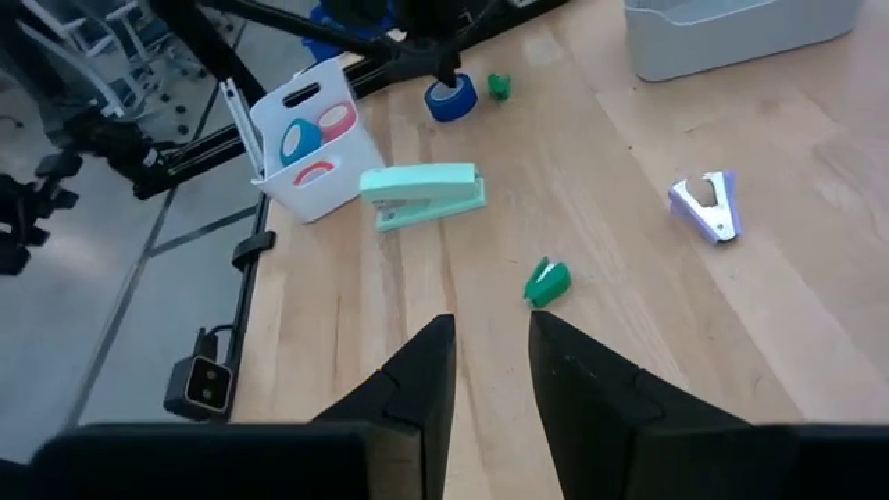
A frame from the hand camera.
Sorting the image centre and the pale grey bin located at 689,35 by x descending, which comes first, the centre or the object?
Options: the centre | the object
the object

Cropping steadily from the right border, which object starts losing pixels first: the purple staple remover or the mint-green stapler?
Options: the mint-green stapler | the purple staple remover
the purple staple remover

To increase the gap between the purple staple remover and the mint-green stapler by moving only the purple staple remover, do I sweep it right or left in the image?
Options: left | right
right

